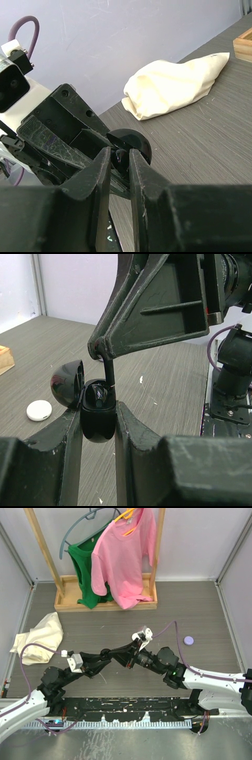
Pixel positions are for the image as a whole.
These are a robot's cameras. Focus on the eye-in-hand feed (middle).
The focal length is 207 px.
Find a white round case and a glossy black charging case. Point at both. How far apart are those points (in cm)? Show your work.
White round case: pixel (40, 410), depth ≈ 40.7 cm
Glossy black charging case: pixel (99, 424), depth ≈ 11.2 cm
Difference in the image plane ≈ 12.4 cm
Depth difference = 40.7 - 11.2 = 29.5 cm
Straight-line distance = √(difference in the image plane² + depth difference²) = √(12.4² + 29.5²) = 32.0 cm
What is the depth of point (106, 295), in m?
0.79
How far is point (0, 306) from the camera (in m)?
0.76
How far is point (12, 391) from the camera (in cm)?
47.9
